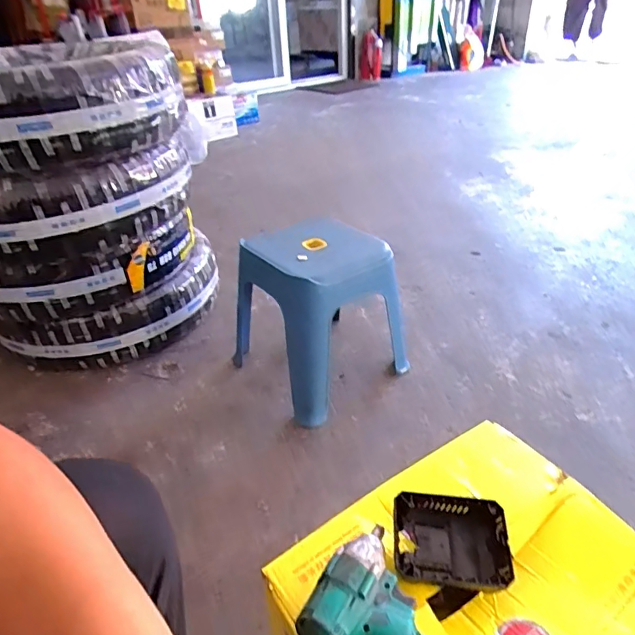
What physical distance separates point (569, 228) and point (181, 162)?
133.5 centimetres

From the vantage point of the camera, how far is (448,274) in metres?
1.485

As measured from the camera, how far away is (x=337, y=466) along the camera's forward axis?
89.5cm

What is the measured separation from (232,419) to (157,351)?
1.010ft

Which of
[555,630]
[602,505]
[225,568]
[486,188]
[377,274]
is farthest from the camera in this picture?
[486,188]

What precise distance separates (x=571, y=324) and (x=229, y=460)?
36.39 inches

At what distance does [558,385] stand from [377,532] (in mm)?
716

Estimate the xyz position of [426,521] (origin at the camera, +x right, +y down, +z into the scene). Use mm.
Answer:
(132, 245, 588)

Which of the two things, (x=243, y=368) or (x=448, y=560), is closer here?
(x=448, y=560)

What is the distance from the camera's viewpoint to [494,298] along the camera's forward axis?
139.3 centimetres

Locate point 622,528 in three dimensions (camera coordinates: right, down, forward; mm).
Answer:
(360, 249, 575)

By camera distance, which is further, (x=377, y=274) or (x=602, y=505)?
(x=377, y=274)

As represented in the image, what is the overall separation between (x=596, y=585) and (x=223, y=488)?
1.970 ft

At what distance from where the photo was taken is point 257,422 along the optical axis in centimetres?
103.6

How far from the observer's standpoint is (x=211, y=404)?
3.558 ft

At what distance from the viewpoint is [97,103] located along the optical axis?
0.941m

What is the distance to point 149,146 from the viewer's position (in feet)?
3.503

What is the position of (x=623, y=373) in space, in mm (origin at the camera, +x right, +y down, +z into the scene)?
(698, 127, 1113)

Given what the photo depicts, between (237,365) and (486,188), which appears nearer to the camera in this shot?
(237,365)

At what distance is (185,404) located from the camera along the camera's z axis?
1.089m

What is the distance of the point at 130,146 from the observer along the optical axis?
96.6 centimetres

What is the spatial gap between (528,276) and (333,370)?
714mm

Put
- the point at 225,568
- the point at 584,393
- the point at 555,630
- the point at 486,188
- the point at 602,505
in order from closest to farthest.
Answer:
1. the point at 555,630
2. the point at 602,505
3. the point at 225,568
4. the point at 584,393
5. the point at 486,188
